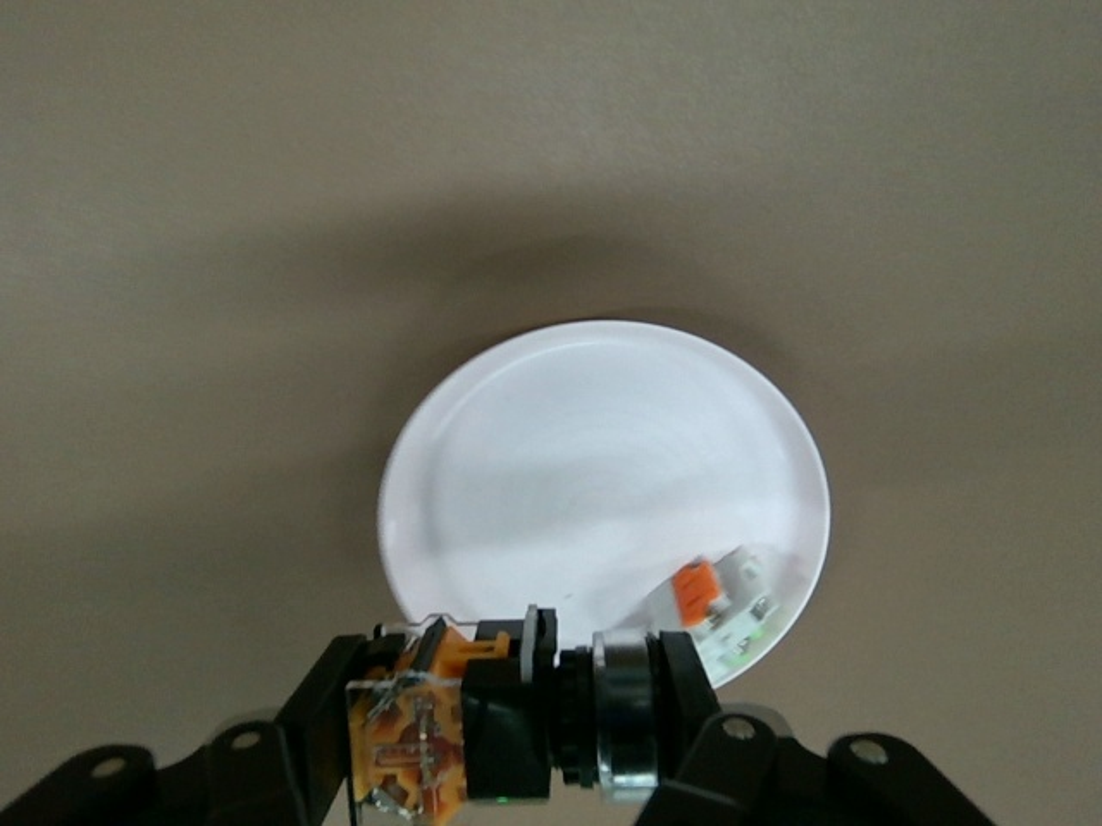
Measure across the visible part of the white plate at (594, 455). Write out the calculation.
Real span ~ 18.4 cm
Edge pixels: (391, 456), (829, 515)
Apparent span = sqrt((829 - 391)**2 + (515 - 456)**2) = 442 px
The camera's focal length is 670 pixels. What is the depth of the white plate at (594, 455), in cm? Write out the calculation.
Distance = focal length * real span / apparent span = 670 * 18.4 / 442 = 27.9 cm
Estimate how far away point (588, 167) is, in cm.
24.6
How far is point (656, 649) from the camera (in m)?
0.146
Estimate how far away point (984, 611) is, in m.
0.311
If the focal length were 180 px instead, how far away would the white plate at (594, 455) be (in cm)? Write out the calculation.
Distance = focal length * real span / apparent span = 180 * 18.4 / 442 = 7.5 cm
